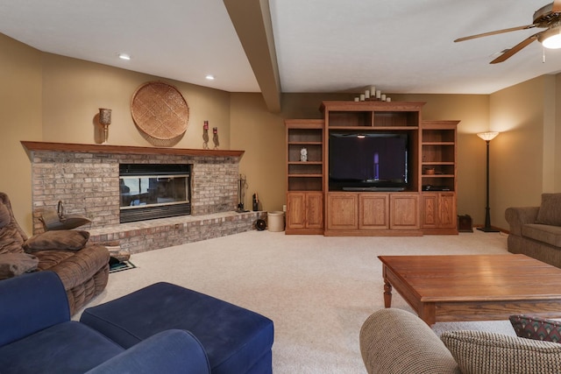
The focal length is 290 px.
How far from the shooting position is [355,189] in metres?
5.22

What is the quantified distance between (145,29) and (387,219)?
4.44 m

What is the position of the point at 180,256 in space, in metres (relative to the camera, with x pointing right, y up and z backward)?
(-1.35, -0.93, -3.85)

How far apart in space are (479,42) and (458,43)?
236mm

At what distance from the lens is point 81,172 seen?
3.88m

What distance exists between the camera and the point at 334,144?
205 inches

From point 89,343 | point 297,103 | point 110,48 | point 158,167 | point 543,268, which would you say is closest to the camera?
point 89,343

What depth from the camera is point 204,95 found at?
5.10 meters

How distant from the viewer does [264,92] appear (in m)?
4.26

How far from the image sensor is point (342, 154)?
5.21 meters

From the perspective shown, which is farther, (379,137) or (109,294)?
(379,137)

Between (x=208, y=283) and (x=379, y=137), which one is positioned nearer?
(x=208, y=283)

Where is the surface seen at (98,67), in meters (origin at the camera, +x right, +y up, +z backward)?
(-2.49, 1.63, -3.93)

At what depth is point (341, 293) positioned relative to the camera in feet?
8.68

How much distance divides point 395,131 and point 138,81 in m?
4.46

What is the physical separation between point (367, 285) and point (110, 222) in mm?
3592

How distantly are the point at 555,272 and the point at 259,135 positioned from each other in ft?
15.1

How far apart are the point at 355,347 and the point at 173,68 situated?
4.15 m

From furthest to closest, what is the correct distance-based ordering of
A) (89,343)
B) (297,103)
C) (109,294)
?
(297,103) → (109,294) → (89,343)

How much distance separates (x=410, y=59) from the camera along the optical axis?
3875 mm

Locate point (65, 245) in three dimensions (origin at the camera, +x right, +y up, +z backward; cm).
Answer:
(-191, -52, -254)

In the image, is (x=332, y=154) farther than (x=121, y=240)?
Yes

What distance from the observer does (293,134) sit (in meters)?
5.56
